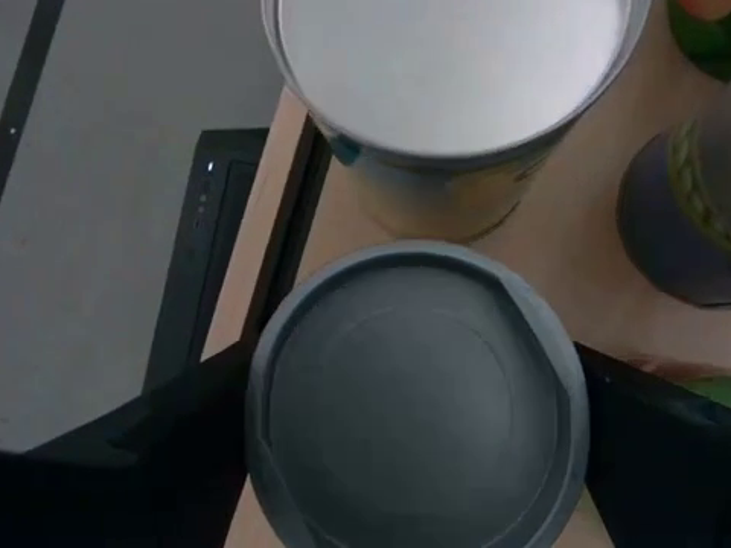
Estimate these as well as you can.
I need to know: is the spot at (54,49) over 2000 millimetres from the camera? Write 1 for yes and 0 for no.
0
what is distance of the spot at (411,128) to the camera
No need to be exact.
8 centimetres
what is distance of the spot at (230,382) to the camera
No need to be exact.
8 centimetres
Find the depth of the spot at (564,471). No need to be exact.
9 centimetres
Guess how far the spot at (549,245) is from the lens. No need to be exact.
17 centimetres
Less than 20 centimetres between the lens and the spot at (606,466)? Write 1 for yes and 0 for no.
1
